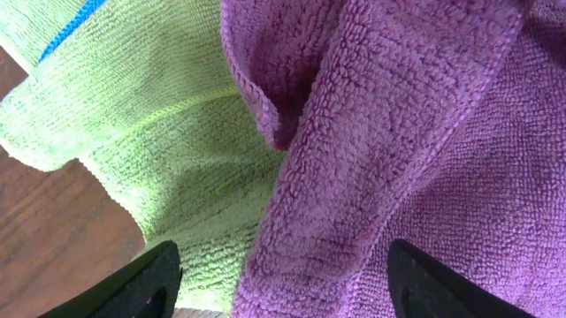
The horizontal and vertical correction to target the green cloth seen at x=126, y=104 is 6.4 centimeters left and 4.2 centimeters up.
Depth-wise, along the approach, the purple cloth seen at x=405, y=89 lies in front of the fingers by 1.6 centimeters.
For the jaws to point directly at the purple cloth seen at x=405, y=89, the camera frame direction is up.
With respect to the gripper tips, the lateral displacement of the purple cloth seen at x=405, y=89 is 3.8 centimeters right.
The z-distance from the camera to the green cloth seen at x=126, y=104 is 12.0 centimeters.
